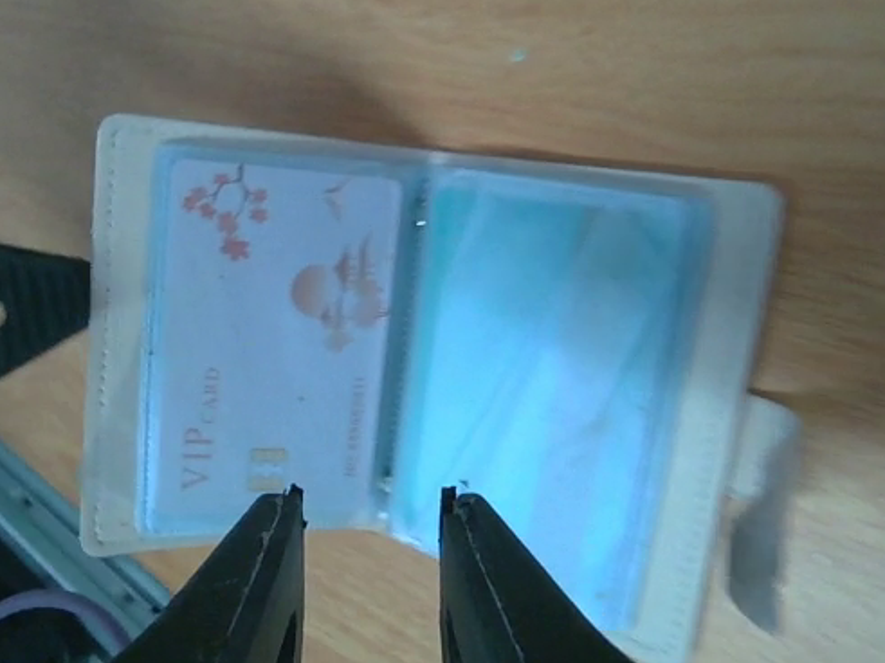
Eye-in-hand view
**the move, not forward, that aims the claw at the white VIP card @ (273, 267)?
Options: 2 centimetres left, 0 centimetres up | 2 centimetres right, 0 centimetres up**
2 centimetres left, 0 centimetres up

